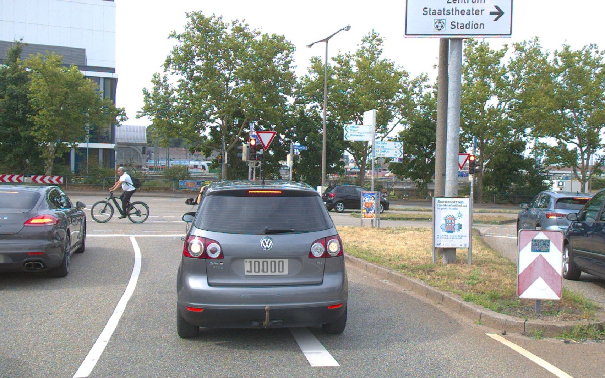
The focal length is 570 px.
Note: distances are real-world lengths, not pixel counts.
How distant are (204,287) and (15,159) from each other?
40.3 meters

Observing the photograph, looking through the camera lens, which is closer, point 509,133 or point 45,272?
point 45,272

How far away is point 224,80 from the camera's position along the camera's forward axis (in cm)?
4414

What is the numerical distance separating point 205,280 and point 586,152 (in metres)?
62.0

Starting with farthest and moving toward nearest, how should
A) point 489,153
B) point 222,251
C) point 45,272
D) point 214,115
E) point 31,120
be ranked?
point 489,153, point 214,115, point 31,120, point 45,272, point 222,251

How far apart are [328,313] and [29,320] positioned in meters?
3.49

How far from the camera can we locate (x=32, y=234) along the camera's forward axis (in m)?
8.25

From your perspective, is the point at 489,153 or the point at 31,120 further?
the point at 489,153

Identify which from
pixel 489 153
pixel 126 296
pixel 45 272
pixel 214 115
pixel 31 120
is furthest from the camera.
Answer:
pixel 489 153

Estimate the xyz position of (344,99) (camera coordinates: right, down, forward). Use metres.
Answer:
(3.22, -6.61, 44.18)

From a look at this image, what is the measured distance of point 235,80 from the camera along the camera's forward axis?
45.1m

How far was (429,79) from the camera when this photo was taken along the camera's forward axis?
48.7m

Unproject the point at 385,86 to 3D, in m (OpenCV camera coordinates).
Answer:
(6.56, -7.73, 45.01)

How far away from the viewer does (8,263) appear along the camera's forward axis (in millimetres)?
8033

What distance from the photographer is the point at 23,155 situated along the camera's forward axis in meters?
40.3

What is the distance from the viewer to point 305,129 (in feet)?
153

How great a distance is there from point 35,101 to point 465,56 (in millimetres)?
35913

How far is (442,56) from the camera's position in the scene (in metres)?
11.0

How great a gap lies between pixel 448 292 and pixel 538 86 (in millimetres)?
45876

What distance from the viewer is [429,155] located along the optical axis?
4998 cm

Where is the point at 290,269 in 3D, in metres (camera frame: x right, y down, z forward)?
(-0.11, 0.72, 5.40)

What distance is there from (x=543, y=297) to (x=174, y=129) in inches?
1528
